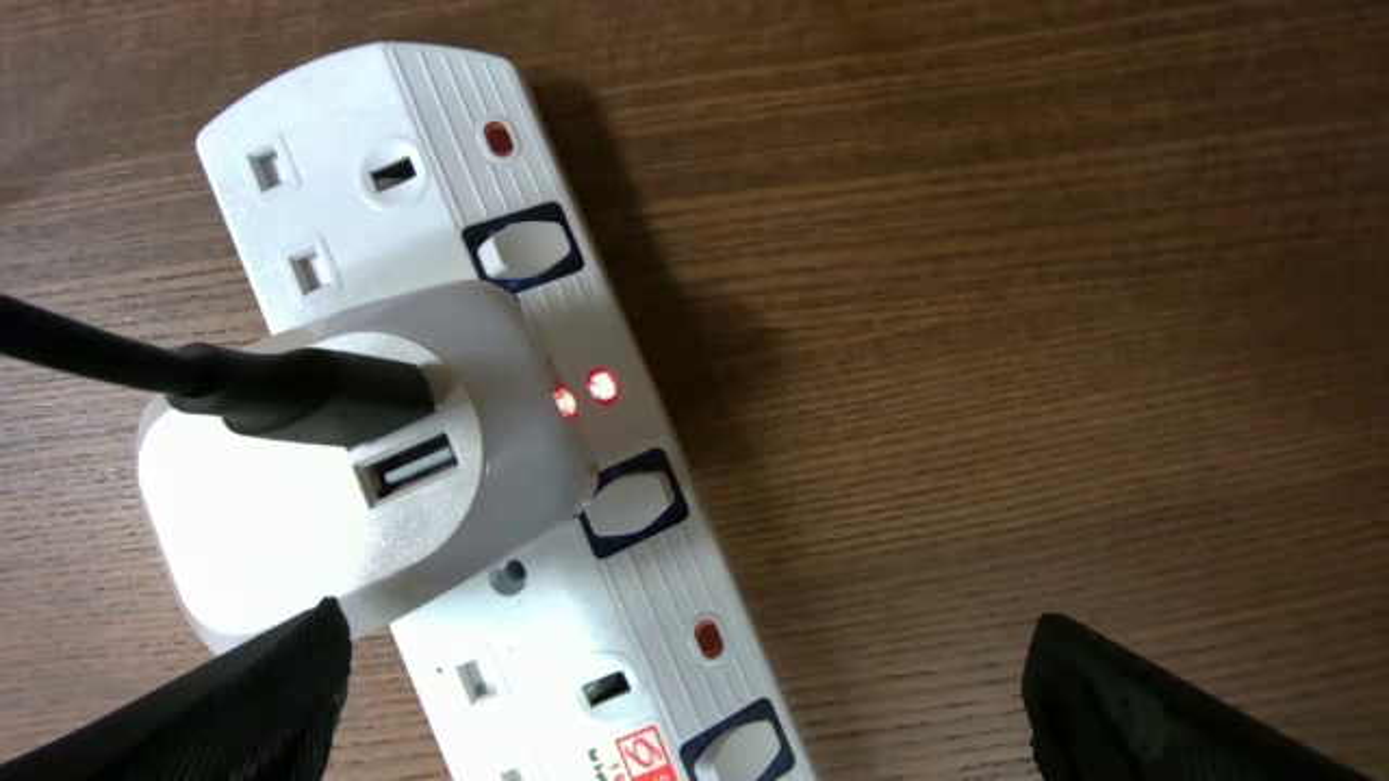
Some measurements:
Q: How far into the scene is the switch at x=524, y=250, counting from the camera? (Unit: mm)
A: 140
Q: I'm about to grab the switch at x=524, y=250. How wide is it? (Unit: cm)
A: 1.1
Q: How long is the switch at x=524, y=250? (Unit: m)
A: 0.018
